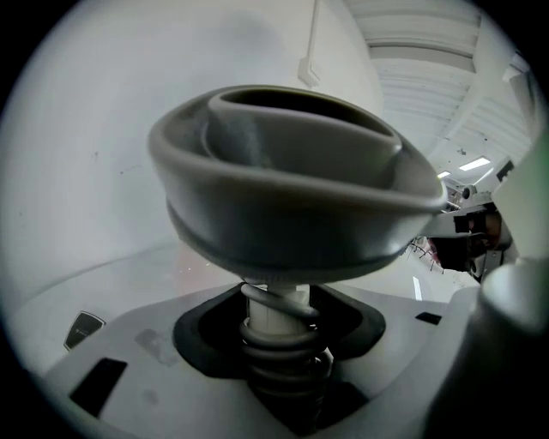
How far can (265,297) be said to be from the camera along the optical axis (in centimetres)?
6.6
